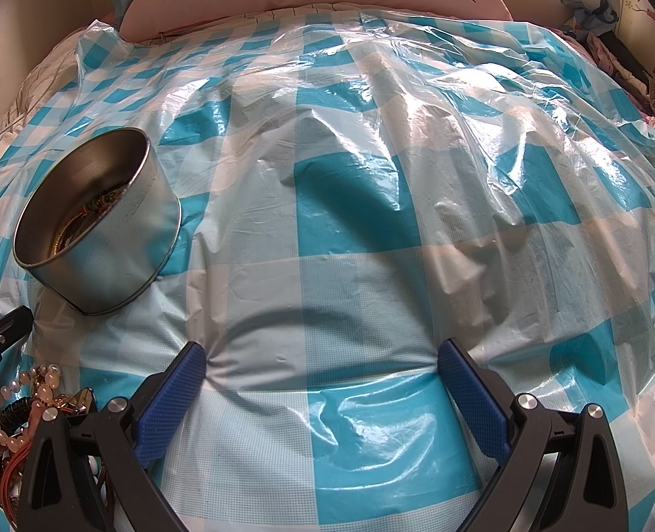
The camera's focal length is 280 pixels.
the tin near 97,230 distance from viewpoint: 3 in
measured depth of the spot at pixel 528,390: 3 in
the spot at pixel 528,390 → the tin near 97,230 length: 7 in
